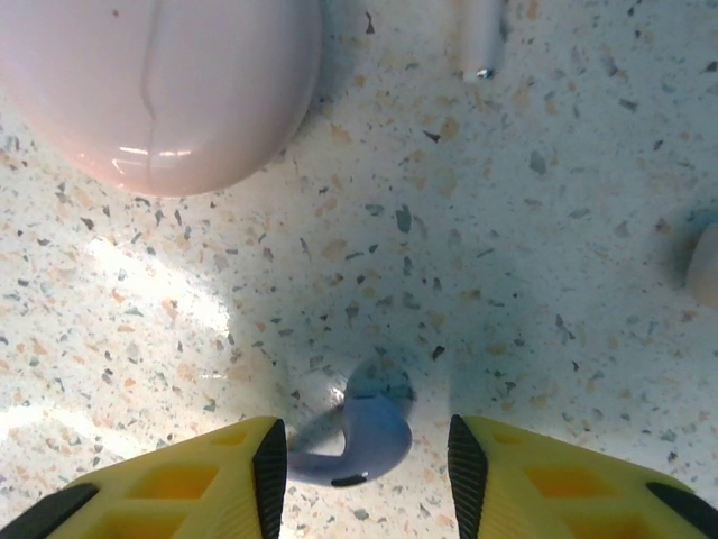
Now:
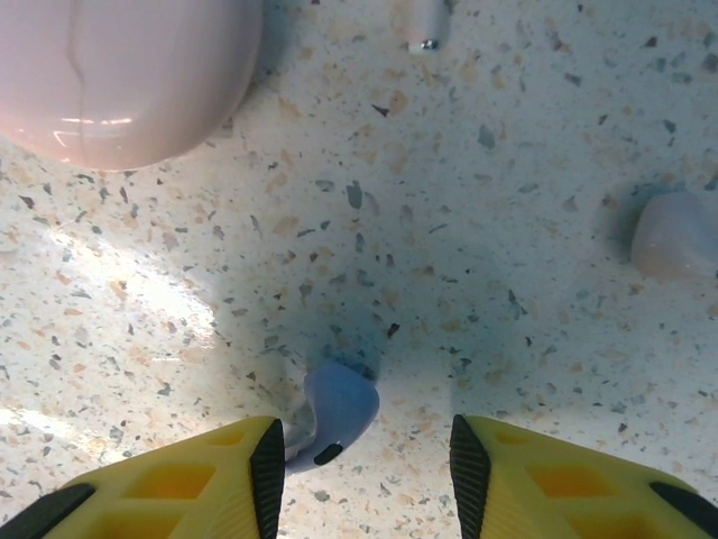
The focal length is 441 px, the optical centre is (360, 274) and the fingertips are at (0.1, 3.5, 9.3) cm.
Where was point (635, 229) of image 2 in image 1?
[691, 255]
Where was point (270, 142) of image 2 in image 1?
[322, 167]
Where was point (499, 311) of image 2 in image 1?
[546, 336]
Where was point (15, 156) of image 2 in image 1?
[78, 180]
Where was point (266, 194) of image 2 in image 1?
[316, 218]
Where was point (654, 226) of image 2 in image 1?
[713, 254]
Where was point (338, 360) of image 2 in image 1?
[382, 381]
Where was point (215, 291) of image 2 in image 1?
[263, 311]
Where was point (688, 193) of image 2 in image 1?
out of view
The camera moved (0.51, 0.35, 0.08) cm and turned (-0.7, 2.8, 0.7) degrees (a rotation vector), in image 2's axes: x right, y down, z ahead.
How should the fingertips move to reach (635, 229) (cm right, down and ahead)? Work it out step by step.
Match in image 1: (691, 255)
Lens distortion: small
Without the rotation = (691, 255) rotated by (0.7, -2.8, -0.7) degrees = (658, 247)
Parallax in x = 658 - 635 = 23 px
Pixels from centre = 658 - 360 = 298 px
Depth = (focal length · move right - pixels from centre · move ahead) / parallax = (441 · 0.51 - 298 · 0.08) / 23 = (224.91 - 23.84) / 23 = 201.07 / 23 = 8.7 cm
Right of the camera = (x - centre x) · depth / focal length = (635 - 360) · 8.7 / 441 = 5.4 cm
Down from the camera = (y - centre y) · depth / focal length = (229 - 274) · 8.7 / 441 = -0.9 cm
Offset = (right, down, depth) - fingertips = (5.4, -0.9, 8.7) - (0.1, 3.5, 9.3) = (5.3, -4.4, -0.6) cm
Between the fingers? no
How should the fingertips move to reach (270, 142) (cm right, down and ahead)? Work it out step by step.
Match in image 1: (322, 167)
Lens distortion: small
Without the rotation = (322, 167) rotated by (0.7, -2.8, -0.7) degrees = (299, 161)
Parallax in x = 299 - 270 = 29 px
Pixels from centre = 299 - 360 = -61 px
Depth = (focal length · move right - pixels from centre · move ahead) / parallax = (441 · 0.51 - (-61) · 0.08) / 29 = (224.91 - (-4.88)) / 29 = 229.79 / 29 = 7.9 cm
Right of the camera = (x - centre x) · depth / focal length = (270 - 360) · 7.9 / 441 = -1.6 cm
Down from the camera = (y - centre y) · depth / focal length = (142 - 274) · 7.9 / 441 = -2.4 cm
Offset = (right, down, depth) - fingertips = (-1.6, -2.4, 7.9) - (0.1, 3.5, 9.3) = (-1.7, -5.9, -1.4) cm
Between the fingers? no
